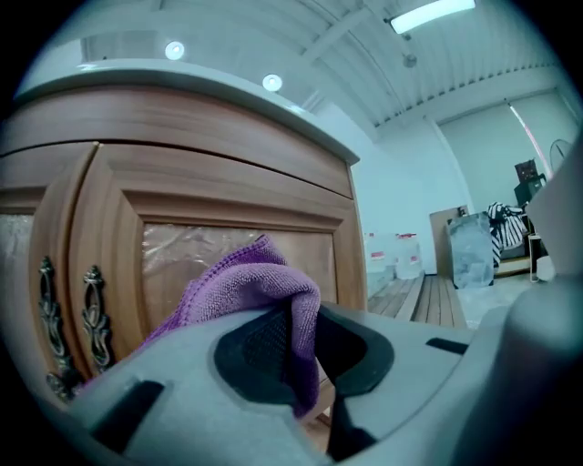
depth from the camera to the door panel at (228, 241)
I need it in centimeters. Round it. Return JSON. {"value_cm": 9}
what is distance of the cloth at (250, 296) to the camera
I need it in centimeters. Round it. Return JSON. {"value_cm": 8}
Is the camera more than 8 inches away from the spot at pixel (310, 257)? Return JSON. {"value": false}
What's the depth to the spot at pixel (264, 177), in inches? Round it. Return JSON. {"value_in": 4}
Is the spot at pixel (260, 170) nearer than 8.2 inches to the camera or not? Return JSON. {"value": true}
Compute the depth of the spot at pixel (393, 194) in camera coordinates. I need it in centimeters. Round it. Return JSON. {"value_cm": 207}
